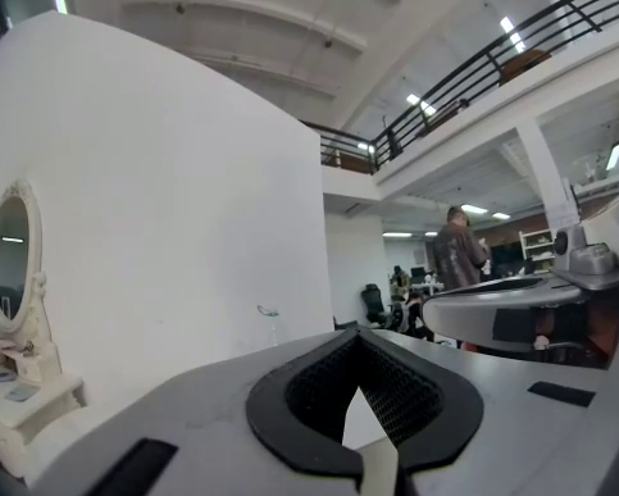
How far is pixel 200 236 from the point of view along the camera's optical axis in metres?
0.77

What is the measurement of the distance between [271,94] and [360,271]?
4593mm

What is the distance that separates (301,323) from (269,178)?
0.69 meters

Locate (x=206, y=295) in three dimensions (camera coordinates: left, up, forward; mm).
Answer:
(412, -188, 754)

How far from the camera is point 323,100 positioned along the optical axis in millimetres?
4114

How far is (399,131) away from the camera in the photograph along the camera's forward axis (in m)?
2.60

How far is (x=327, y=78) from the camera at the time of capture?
11.700 feet

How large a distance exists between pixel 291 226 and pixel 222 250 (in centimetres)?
32.0

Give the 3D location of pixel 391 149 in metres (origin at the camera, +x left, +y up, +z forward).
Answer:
(-1.359, 1.720, 2.878)

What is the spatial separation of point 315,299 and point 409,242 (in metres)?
4.98

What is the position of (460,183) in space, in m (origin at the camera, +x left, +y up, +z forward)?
(-2.724, 1.184, 2.735)

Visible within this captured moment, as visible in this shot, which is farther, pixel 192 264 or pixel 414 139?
pixel 414 139

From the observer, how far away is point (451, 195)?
127.89 inches

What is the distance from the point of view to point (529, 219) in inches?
125.34

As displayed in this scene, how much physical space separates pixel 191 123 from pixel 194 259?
0.64 meters

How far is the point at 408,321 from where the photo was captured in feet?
7.59

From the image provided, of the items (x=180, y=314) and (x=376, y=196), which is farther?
(x=376, y=196)

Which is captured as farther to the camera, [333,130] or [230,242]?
[333,130]

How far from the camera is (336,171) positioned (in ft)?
8.69

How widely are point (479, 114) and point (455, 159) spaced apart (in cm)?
55.3

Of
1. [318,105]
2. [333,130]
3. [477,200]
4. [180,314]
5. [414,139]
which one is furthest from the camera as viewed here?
[318,105]

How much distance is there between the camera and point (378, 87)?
283.0cm

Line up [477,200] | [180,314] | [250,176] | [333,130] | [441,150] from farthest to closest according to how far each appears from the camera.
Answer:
1. [477,200]
2. [333,130]
3. [441,150]
4. [250,176]
5. [180,314]
